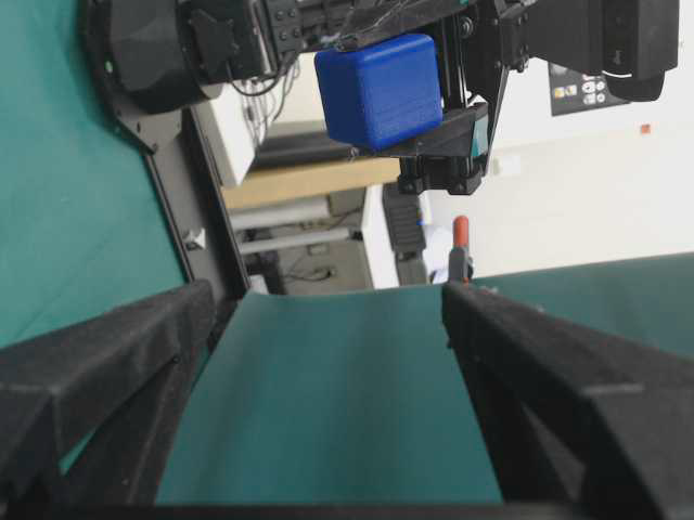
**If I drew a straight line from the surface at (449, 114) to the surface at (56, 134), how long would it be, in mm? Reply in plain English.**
The actual distance between the surface at (449, 114) and the surface at (56, 134) is close to 392 mm.

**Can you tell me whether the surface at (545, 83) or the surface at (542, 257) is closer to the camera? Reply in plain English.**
The surface at (545, 83) and the surface at (542, 257) differ in depth, and the closer of them is the surface at (545, 83).

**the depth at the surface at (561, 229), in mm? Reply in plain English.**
The distance between the lens and the surface at (561, 229) is 2462 mm.

